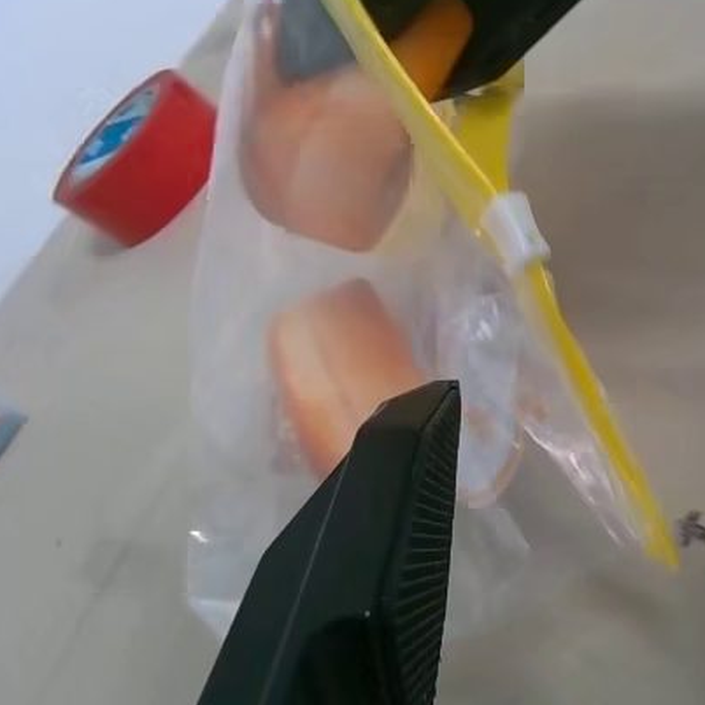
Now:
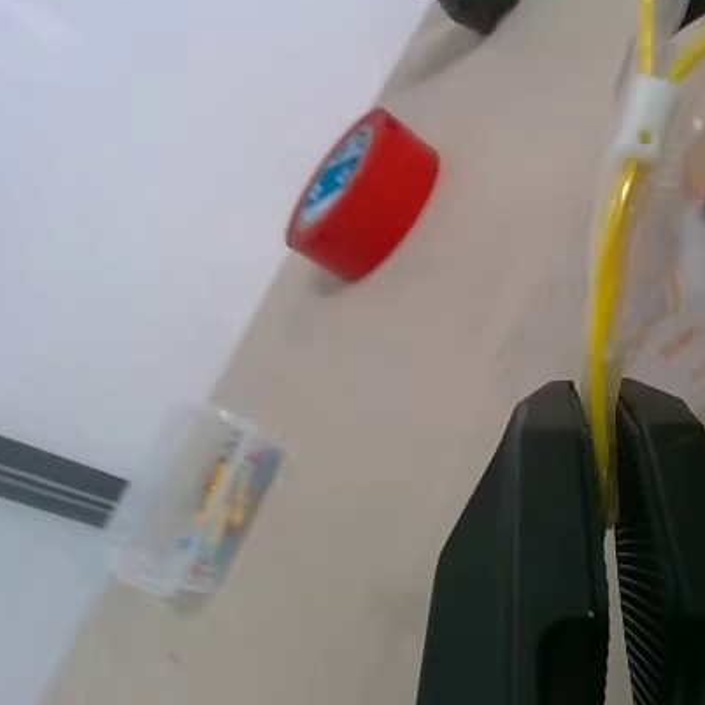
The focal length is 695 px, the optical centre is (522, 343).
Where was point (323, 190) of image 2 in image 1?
[103, 146]
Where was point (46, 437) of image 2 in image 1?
out of view
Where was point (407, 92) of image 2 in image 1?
[211, 56]
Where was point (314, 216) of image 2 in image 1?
[87, 173]
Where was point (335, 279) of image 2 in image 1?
[111, 241]
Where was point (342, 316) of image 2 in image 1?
[112, 280]
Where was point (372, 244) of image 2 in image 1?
[149, 208]
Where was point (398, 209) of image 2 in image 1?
[180, 175]
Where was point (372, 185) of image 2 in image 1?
[151, 147]
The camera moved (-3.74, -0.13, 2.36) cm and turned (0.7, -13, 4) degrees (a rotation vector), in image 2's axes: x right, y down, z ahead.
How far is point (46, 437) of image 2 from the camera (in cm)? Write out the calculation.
Match in image 1: out of view, so can't triangulate
Estimated depth ≈ 67.7 cm
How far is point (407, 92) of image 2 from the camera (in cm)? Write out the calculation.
Match in image 1: (211, 56)
Lens distortion: small
Without the rotation = (211, 56) rotated by (-0.7, 13, -4) degrees = (369, 102)
Parallax in x = 369 − 407 = -38 px
Pixels from centre = 369 − 522 = -153 px
Depth = (focal length × move right − pixels from centre × move ahead) ÷ parallax = (695 × (-3.74) − (-153) × 2.36) ÷ (-38) = (-2599.3 − (-361.08)) ÷ (-38) = -2238.22 ÷ (-38) = 58.9 cm
